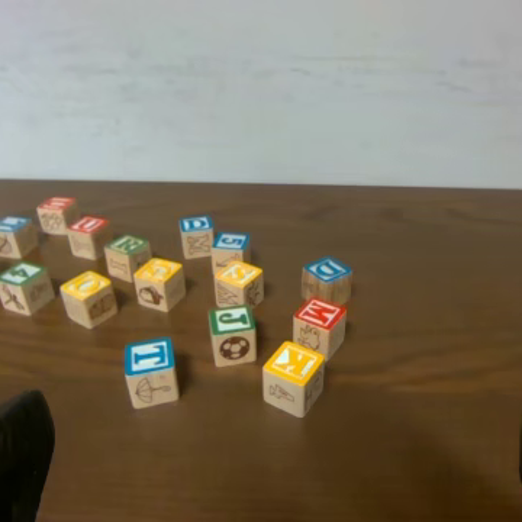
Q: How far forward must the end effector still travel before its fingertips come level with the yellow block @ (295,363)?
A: 17 centimeters
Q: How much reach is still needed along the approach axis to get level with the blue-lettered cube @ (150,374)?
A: 16 centimeters
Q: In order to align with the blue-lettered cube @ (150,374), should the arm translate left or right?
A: left
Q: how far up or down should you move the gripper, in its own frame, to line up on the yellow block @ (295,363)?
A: 11 centimeters down
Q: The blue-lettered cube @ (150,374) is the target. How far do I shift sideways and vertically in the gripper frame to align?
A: 8 centimeters to the left and 12 centimeters down
